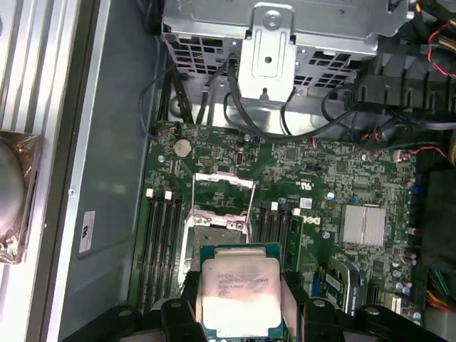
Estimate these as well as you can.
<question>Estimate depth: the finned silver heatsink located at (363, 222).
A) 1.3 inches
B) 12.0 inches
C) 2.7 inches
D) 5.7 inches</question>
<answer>B</answer>
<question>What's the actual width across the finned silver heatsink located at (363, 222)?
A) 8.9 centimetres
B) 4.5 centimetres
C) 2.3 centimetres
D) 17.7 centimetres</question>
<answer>B</answer>
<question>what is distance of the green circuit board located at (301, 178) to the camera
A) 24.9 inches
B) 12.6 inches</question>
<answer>B</answer>
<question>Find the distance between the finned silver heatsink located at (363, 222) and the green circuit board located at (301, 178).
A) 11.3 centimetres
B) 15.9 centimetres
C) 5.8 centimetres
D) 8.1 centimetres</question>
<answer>D</answer>
